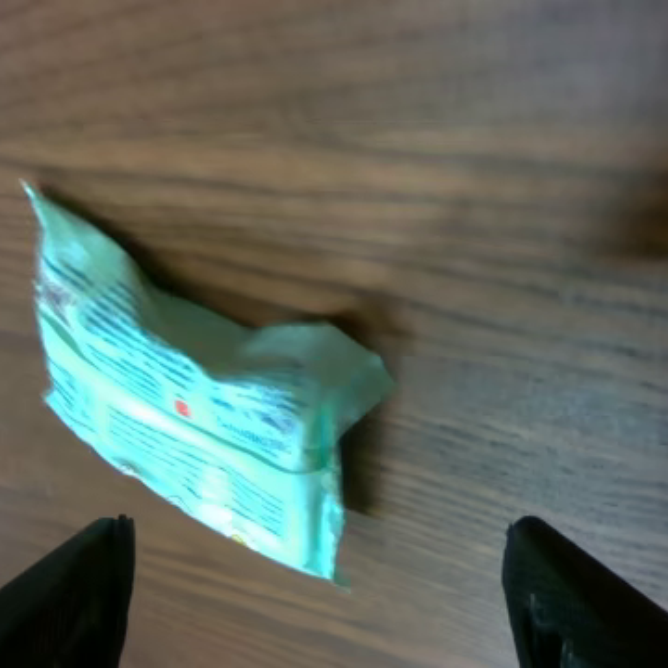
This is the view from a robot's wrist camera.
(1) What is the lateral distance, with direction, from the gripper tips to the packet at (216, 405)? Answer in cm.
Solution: left 2.4 cm
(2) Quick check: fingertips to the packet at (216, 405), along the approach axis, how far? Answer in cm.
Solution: 5.1 cm
